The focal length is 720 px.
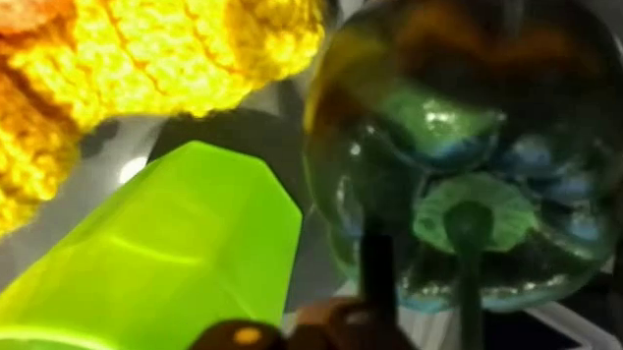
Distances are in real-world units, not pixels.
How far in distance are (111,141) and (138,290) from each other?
9.8cm

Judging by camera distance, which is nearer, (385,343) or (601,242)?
(385,343)

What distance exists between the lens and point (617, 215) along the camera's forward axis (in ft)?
0.544

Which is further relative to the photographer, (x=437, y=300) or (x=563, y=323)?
(x=563, y=323)

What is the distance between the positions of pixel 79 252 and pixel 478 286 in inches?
4.17

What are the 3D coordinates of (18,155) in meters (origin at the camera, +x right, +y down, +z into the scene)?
(-0.087, -0.005, 0.226)

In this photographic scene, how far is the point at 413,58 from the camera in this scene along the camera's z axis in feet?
0.506

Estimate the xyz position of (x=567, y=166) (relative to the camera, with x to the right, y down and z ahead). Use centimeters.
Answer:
(5.6, -0.2, 15.4)

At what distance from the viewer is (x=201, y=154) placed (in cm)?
25.3

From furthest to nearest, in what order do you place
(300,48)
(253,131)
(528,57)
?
1. (253,131)
2. (300,48)
3. (528,57)

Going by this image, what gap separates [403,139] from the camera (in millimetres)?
154

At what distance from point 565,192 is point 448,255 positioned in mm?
31

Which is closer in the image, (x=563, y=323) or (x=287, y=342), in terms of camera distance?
(x=287, y=342)

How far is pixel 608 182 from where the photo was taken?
6.26 inches

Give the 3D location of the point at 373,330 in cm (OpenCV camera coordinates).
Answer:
(1.0, 2.6, 11.9)

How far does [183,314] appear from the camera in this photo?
0.182 m

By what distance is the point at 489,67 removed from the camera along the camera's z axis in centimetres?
15.1

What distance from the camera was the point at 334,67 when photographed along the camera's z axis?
170 millimetres

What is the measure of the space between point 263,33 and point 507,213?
0.088 metres

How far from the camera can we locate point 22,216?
23.4cm

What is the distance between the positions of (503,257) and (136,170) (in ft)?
0.502

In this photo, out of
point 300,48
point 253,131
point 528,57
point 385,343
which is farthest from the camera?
point 253,131

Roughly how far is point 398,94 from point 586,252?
60mm
